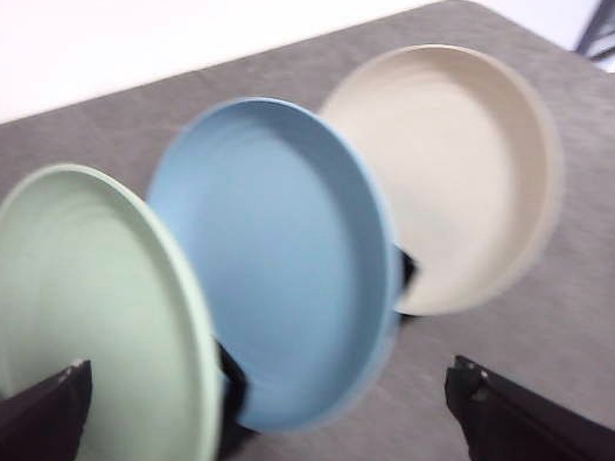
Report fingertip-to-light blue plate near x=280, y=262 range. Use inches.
8.7 inches in a straight line.
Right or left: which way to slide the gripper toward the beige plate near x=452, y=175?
I'd say right.
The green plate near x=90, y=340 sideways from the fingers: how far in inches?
About 4.0 inches to the left.
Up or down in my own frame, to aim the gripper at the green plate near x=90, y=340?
Go down.
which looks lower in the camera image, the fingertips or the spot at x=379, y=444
The spot at x=379, y=444 is lower in the camera image.
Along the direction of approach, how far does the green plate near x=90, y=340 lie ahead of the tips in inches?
6.2 inches in the pointing direction.
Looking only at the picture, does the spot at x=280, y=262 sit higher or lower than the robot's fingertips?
In the picture, the spot at x=280, y=262 appears higher than the robot's fingertips.
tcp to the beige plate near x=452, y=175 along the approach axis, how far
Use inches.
The beige plate near x=452, y=175: 12.3 inches.
